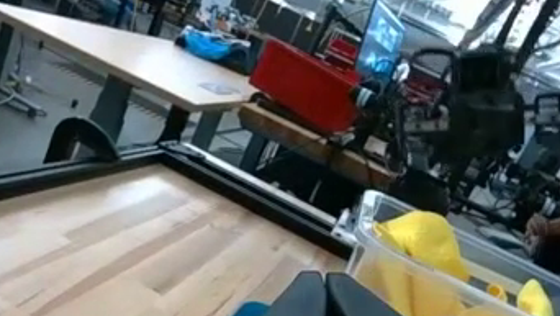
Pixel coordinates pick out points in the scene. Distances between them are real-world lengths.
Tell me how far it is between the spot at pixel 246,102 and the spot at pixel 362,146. Somewhere around 46.9 cm.
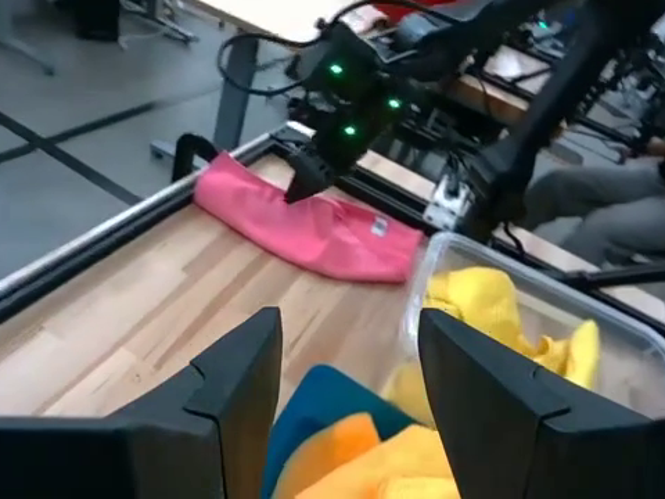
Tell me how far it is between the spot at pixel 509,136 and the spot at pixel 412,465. Somewhere around 48.6 cm.
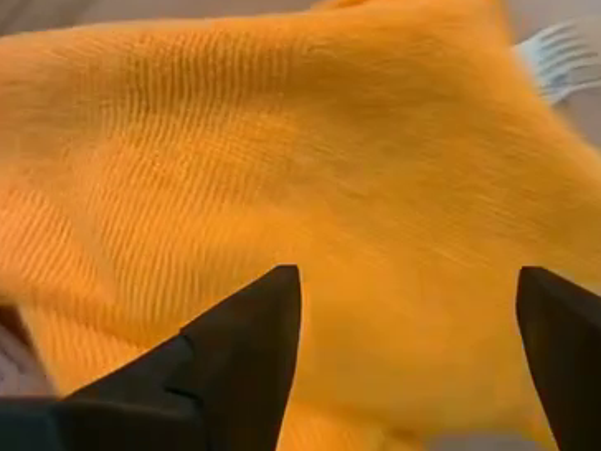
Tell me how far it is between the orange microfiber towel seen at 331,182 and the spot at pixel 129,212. Somewhere around 5.6 cm.
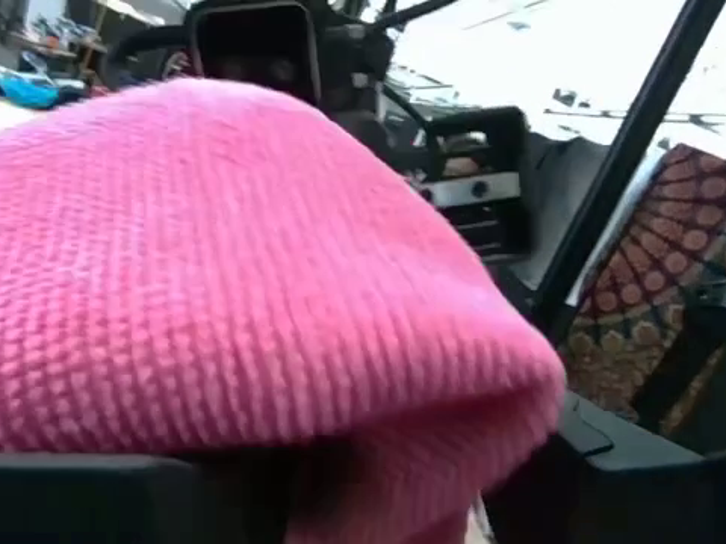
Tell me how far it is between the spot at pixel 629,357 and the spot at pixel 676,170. Somewhere around 104.9 cm.
